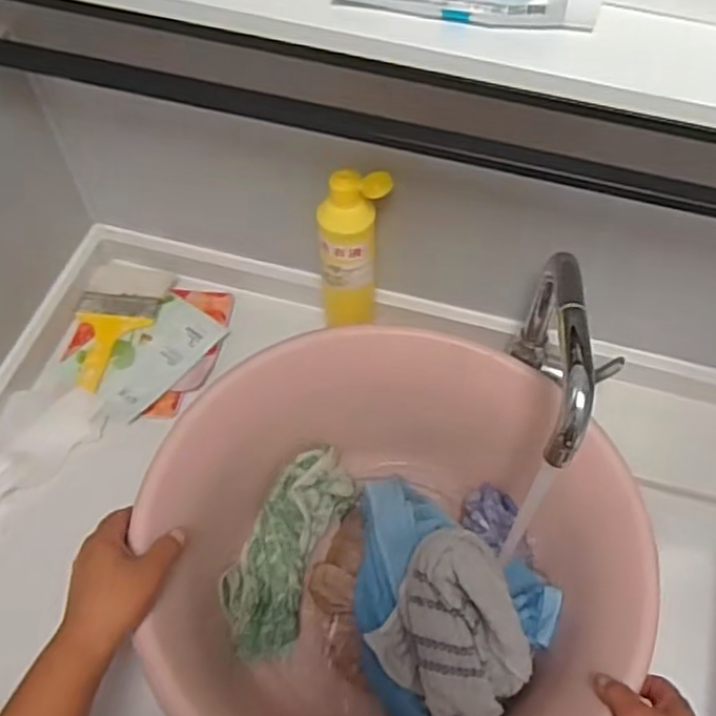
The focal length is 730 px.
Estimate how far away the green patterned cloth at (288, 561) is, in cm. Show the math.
Edge pixels: (332, 448), (241, 657)
Real size ≈ 23.1 cm
Apparent size = √((332 - 241)² + (657 - 448)²) = 228 px
Depth = focal length × real size / apparent size = 730 × 23.1 / 228 = 74.0 cm
